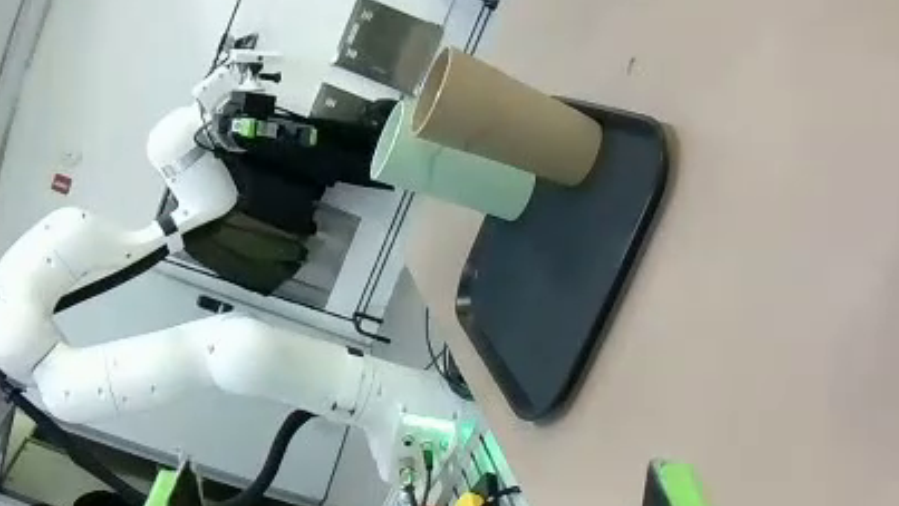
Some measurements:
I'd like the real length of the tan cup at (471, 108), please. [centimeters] 16.8 cm
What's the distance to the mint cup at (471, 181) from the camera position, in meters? 0.804 m
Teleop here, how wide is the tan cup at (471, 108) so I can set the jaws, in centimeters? 6.9 cm
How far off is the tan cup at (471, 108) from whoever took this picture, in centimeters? 65.4 cm
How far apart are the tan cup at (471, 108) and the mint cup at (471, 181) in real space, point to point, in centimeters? 15.8 cm
